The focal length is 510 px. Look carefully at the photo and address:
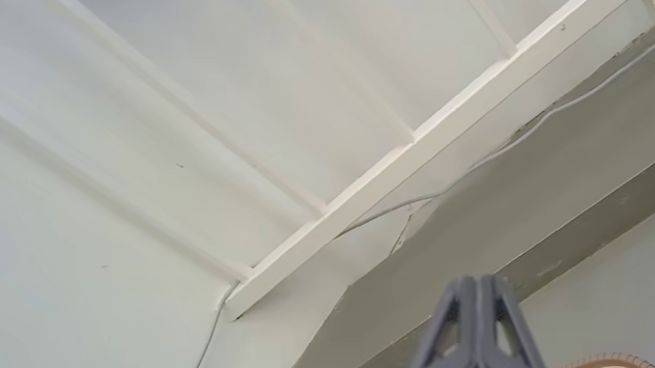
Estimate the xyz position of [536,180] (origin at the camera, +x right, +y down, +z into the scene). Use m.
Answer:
(0.336, -0.009, 0.789)

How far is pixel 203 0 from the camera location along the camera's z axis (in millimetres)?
993

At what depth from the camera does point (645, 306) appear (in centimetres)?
55.0

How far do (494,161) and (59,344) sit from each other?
2.577 ft

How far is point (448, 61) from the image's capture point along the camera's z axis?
985 millimetres

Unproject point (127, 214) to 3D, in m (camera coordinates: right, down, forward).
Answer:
(-0.318, 0.054, 0.932)

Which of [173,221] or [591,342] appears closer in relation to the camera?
[591,342]

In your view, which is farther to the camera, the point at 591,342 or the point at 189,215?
the point at 189,215

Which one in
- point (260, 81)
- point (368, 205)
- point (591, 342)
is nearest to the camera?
point (591, 342)

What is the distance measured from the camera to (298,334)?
1.042m

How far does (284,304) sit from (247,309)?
0.072 meters

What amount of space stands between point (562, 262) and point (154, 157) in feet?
2.284

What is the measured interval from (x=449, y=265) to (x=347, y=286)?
0.319 m

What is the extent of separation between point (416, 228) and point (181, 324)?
46.1 centimetres

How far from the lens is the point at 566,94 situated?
2.929 feet

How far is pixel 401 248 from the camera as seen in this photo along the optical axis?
3.324ft

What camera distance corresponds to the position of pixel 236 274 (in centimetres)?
96.0

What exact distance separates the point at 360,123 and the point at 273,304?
396mm

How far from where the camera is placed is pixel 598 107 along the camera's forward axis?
785mm

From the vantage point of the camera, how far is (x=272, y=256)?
0.947 metres

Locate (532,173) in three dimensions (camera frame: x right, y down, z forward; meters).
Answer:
(0.338, -0.022, 0.812)

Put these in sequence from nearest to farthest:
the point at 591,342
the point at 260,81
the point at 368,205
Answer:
the point at 591,342 < the point at 368,205 < the point at 260,81

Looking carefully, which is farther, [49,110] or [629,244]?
[49,110]
